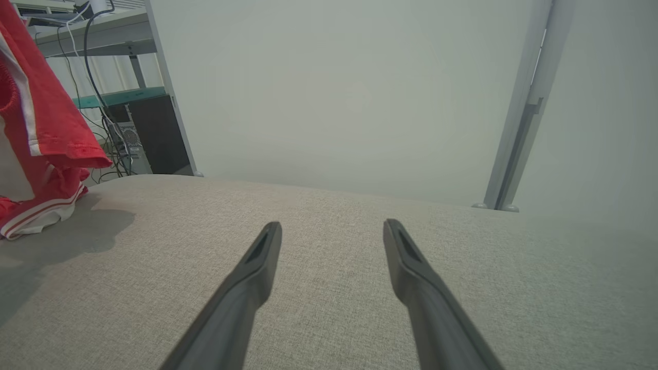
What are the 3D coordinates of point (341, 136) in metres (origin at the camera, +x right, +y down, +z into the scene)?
(0.034, -0.191, 0.693)

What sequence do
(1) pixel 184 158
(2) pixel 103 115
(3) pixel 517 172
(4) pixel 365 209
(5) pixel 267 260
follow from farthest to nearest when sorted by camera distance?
(1) pixel 184 158 → (2) pixel 103 115 → (3) pixel 517 172 → (4) pixel 365 209 → (5) pixel 267 260

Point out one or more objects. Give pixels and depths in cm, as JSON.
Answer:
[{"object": "dark box", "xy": [154, 133], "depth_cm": 145.7}, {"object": "metal post", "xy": [524, 128], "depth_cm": 55.1}, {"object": "garment", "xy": [47, 128], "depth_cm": 28.3}]

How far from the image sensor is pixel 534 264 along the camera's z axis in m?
0.266

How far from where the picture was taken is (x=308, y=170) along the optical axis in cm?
77.9

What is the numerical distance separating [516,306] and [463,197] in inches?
19.45

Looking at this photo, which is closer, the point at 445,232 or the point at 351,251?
the point at 351,251

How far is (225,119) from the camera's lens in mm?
787

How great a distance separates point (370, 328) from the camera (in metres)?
0.204

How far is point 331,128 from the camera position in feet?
2.271

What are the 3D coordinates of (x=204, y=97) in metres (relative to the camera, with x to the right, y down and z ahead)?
(-0.385, -0.337, 0.778)

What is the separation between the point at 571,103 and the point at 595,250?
1.242ft

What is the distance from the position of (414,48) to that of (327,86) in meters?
0.216

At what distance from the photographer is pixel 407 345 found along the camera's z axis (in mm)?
190

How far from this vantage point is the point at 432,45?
53.3 centimetres

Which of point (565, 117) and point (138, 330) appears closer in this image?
point (138, 330)

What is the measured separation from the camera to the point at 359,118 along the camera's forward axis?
0.655 metres

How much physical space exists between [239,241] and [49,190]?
0.320 metres
